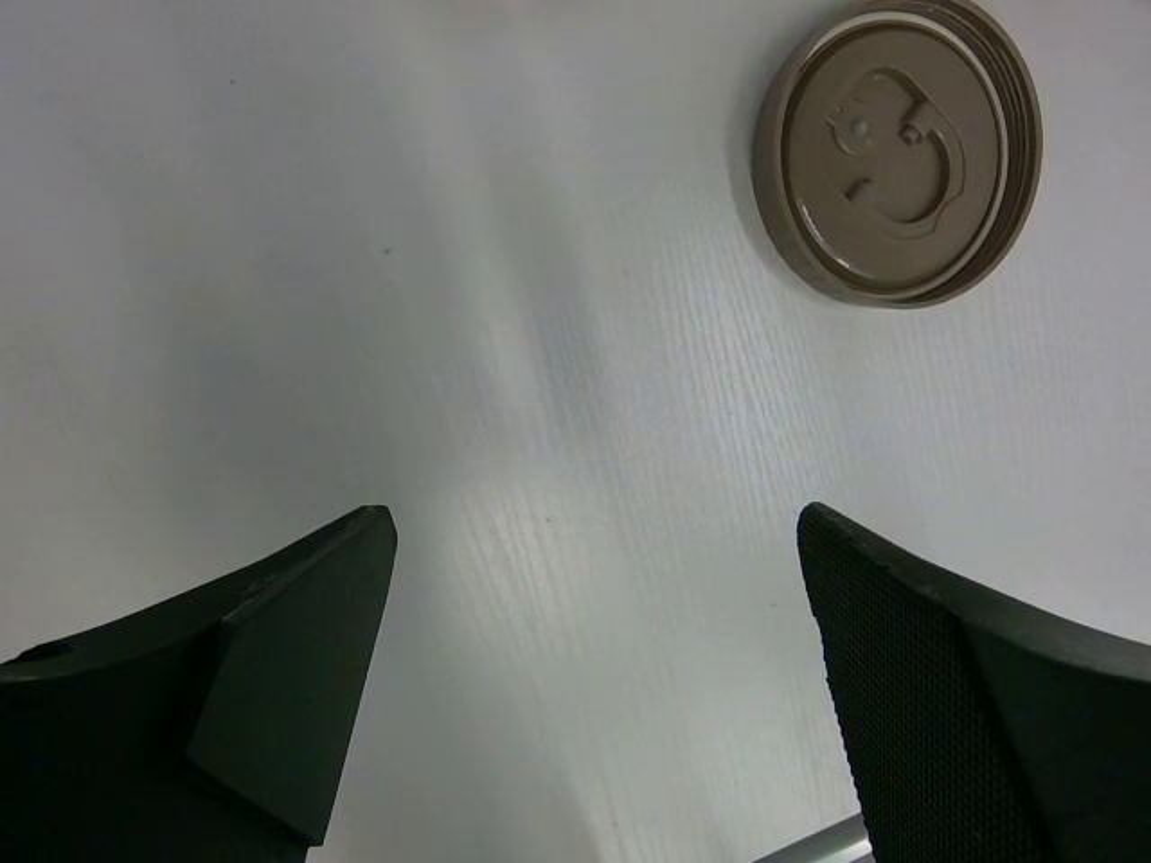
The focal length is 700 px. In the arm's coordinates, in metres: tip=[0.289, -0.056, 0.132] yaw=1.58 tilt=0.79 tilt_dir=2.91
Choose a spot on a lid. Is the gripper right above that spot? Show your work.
Lid: pixel (896, 157)
Where the gripper would land: (522, 451)
Gap right in the picture ≈ 0.149 m
Gap up in the picture ≈ 0.112 m
Picture right, in the arm's axes = (cos(yaw), sin(yaw)) = (cos(1.58), sin(1.58)) = (-0.009, 1.000)
Picture up, in the arm's axes = (-sin(yaw), cos(yaw)) = (-1.000, -0.009)
Move = gap right · picture right + gap up · picture up = 0.149 · (-0.009, 1.000) + 0.112 · (-1.000, -0.009) = (-0.113, 0.148) m
New position = tip + move = (0.289, -0.056) + (-0.113, 0.148) = (0.176, 0.092) m
Distance to move = √((-0.113)² + 0.148²) = 0.186 m
Lined up (within 0.02 m)? 0.186 ≥ 0.02, so no
